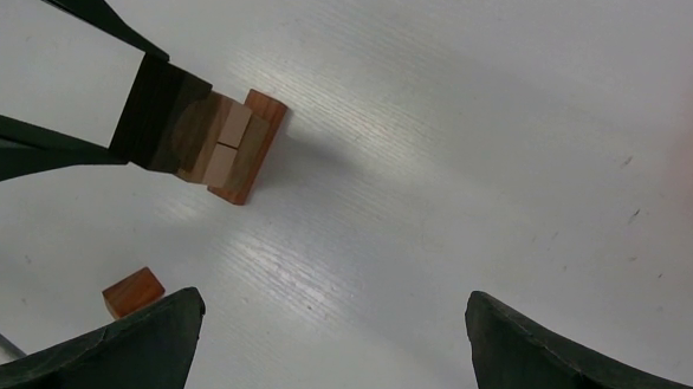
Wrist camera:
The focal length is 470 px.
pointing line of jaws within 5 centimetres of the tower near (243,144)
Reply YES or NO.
NO

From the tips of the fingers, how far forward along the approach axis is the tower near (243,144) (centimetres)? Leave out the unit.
19.0

